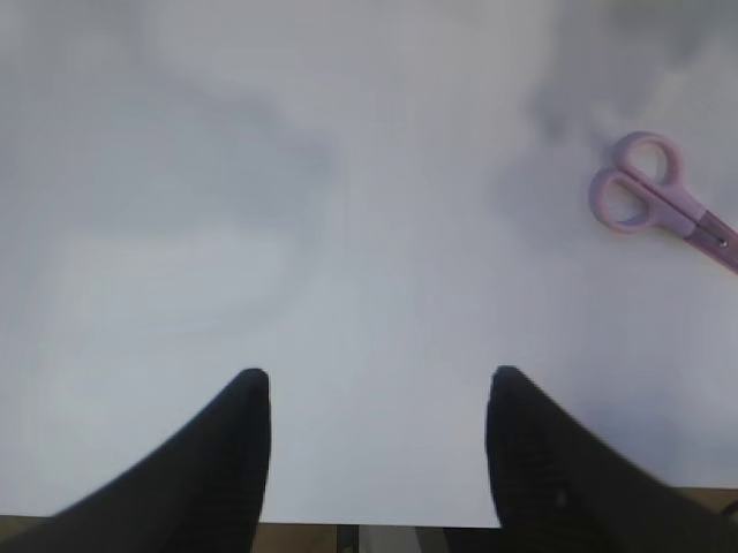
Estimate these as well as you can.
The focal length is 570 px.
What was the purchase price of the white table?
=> The photo cannot show its price.
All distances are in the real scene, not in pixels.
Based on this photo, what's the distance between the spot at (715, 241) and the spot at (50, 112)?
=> The distance is about 34.1 centimeters.
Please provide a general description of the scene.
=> The photo looks down on a mostly bare white surface with soft shadows across it. A pair of pink-handled scissors lies near the right edge, partly cut off by the frame. Two dark gripper fingers extend into view from the bottom corners.
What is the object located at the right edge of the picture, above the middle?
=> A pair of pink scissors.
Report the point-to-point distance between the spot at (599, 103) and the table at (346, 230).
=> Somewhere around 14.6 centimeters.
